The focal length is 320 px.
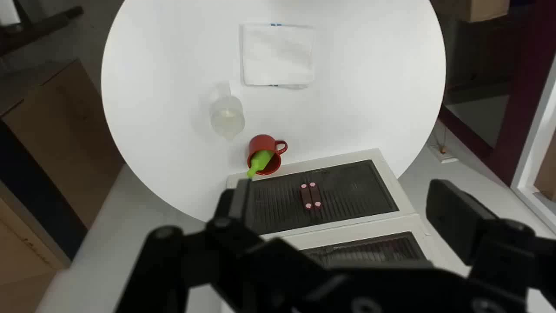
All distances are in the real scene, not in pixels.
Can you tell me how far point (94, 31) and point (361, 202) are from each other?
1.378 meters

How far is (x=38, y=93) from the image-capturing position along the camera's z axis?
3.821 feet

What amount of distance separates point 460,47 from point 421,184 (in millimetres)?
830

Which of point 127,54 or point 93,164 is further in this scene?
point 93,164

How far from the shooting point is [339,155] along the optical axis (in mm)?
969

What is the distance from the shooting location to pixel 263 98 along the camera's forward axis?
85.6 centimetres

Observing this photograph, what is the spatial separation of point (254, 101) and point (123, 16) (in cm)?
36.4

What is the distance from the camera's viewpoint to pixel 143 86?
2.677 ft

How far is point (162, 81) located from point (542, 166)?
1.251 metres

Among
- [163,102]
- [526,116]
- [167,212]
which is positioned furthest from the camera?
[167,212]

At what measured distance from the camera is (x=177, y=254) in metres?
0.098

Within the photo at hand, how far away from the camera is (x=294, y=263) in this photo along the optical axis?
0.089 metres

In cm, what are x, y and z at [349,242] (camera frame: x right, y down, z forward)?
(16.1, 19.2, 71.6)

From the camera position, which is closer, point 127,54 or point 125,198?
point 127,54

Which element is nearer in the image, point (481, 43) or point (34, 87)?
point (34, 87)

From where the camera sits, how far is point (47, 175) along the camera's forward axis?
1108 millimetres

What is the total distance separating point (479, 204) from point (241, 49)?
2.399ft

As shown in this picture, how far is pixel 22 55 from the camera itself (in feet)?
4.781

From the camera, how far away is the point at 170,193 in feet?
3.303

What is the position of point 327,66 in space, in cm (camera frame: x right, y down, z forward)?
(12.8, -23.2, 82.1)

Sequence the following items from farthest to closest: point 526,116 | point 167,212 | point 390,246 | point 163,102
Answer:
point 167,212, point 526,116, point 163,102, point 390,246

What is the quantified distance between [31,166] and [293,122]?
2.871 feet

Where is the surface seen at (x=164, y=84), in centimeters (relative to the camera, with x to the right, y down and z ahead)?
(-29.0, -18.4, 81.8)
